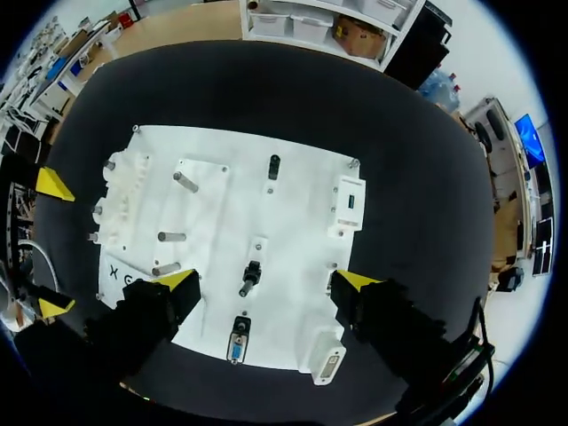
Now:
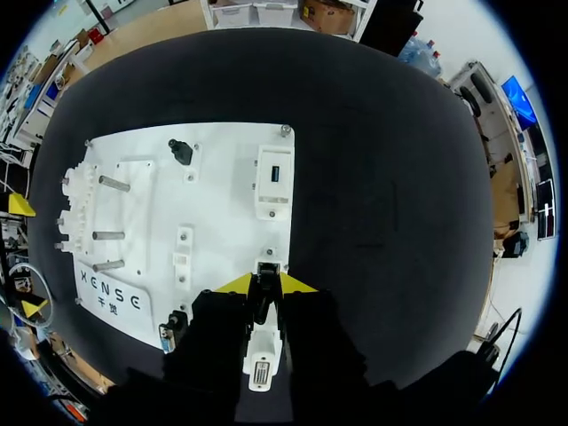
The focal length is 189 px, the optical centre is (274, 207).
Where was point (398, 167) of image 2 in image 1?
[427, 203]
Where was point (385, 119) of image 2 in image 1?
[422, 161]
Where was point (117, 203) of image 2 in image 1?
[179, 202]
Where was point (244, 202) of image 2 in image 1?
[318, 221]
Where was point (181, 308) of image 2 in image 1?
[243, 314]
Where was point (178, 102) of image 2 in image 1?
[250, 112]
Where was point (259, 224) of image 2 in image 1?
[329, 241]
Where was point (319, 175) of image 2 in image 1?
[373, 204]
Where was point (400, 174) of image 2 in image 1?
[428, 209]
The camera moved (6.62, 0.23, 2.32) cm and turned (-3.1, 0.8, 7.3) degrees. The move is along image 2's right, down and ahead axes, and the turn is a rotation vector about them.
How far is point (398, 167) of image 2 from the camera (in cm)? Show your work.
In image 1: (427, 203)
Lens distortion: too large to triangulate
Estimated depth ≈ 17.5 cm
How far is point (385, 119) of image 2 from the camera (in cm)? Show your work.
In image 1: (422, 161)
Lens distortion: too large to triangulate
Estimated depth ≈ 17.9 cm
